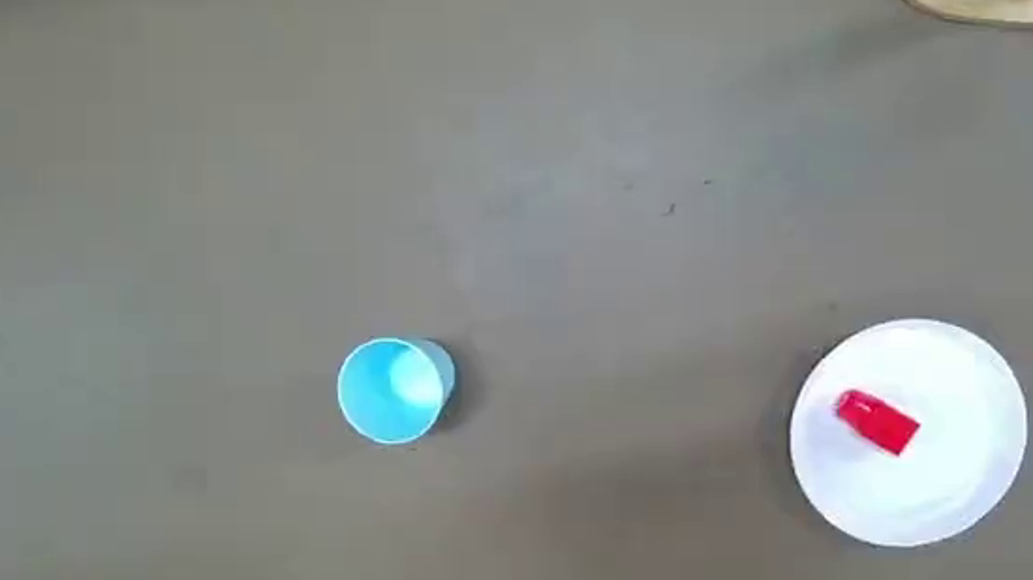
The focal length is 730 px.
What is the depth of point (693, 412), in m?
0.59
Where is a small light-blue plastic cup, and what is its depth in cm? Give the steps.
Position in the image: (393, 381)
Endpoints: (396, 338), (396, 443)
Apparent size = 443 - 338 = 105 px
Actual size ≈ 8.2 cm
Depth = focal length * actual size / apparent size = 730 * 8.2 / 105 = 57.0 cm
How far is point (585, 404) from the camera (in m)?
0.60
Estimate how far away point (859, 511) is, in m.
0.59
